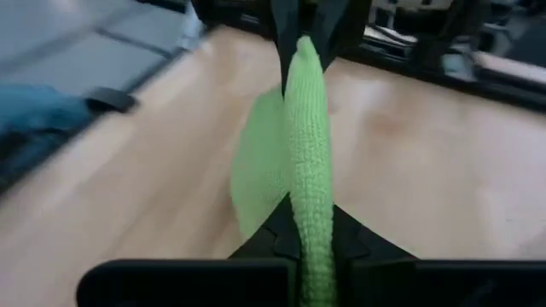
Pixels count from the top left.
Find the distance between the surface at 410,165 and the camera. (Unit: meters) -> 0.300
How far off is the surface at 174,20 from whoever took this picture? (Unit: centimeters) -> 42.1
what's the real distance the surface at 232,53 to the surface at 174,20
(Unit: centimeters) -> 11.9
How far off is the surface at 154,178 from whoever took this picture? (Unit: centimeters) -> 24.5
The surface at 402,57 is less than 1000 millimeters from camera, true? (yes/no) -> Yes.
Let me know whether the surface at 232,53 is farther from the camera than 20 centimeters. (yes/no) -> Yes.
